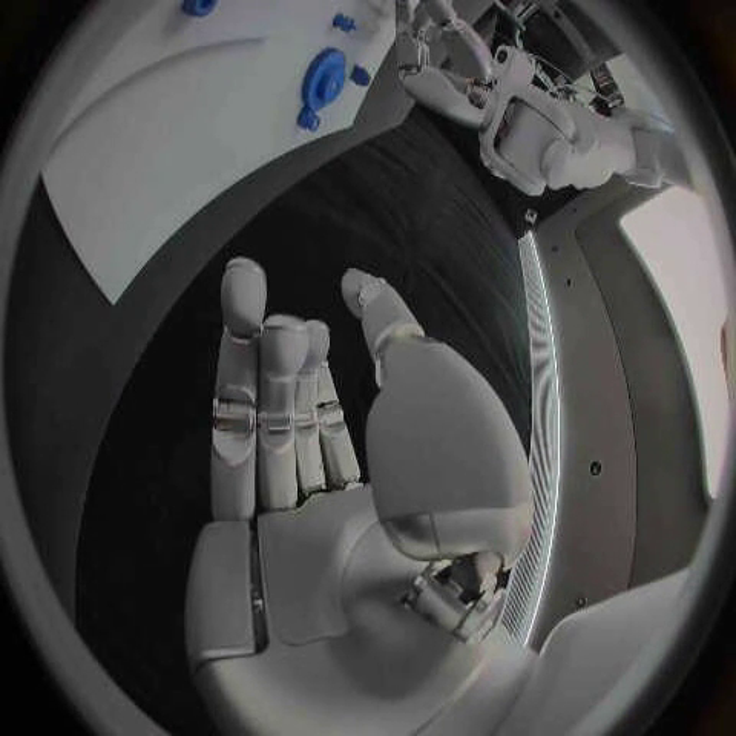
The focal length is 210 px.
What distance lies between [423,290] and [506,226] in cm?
215.8

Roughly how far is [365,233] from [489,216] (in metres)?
1.733

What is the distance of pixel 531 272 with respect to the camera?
5.908ft

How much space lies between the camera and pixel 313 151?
0.803 ft

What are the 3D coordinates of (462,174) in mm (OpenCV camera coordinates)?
(1035, -1589, 1637)

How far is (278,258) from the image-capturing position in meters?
0.599

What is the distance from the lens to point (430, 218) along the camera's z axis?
106.3 centimetres

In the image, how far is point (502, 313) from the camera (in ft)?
3.974

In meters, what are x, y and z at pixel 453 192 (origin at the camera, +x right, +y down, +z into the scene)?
(0.734, -1.122, 1.350)

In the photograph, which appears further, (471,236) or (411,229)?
(471,236)

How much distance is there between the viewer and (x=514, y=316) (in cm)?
131.9

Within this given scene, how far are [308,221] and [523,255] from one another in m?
2.643

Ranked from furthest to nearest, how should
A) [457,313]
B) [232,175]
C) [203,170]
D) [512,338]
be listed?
[512,338]
[457,313]
[232,175]
[203,170]

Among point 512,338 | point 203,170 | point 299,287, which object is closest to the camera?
point 203,170

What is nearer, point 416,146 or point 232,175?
point 232,175

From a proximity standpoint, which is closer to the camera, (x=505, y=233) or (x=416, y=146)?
(x=416, y=146)

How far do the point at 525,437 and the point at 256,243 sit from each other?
154.0cm

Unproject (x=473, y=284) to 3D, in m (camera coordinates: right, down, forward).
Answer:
(0.667, -0.395, 1.103)

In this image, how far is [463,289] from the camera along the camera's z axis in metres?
1.030

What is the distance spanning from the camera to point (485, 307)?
1103 mm

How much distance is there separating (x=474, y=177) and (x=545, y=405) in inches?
84.78

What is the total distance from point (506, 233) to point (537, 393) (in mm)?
1592

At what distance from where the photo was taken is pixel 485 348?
0.990 metres
